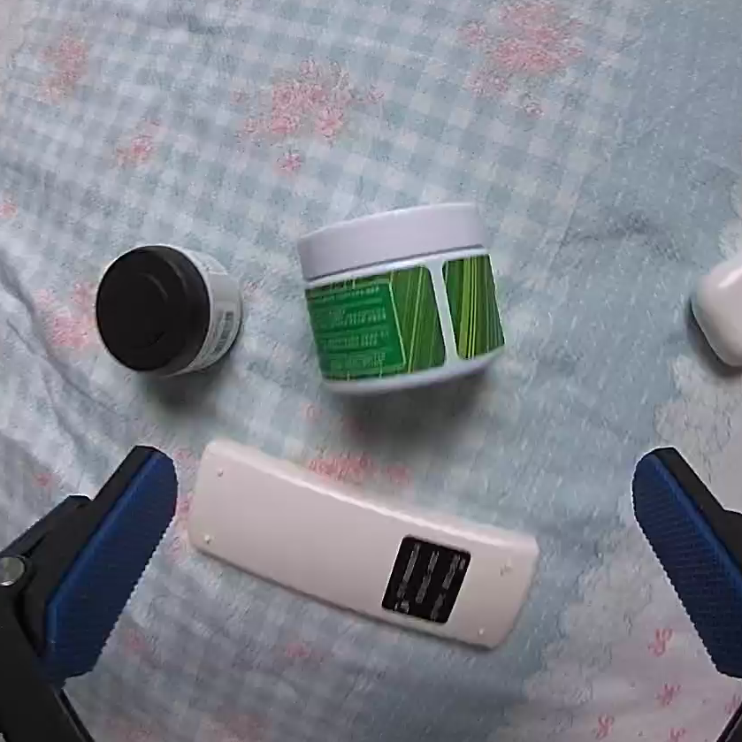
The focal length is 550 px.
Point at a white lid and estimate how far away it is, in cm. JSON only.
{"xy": [416, 232], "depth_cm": 17.1}
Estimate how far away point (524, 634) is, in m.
0.216
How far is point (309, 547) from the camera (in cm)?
21.7
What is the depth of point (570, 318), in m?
0.221
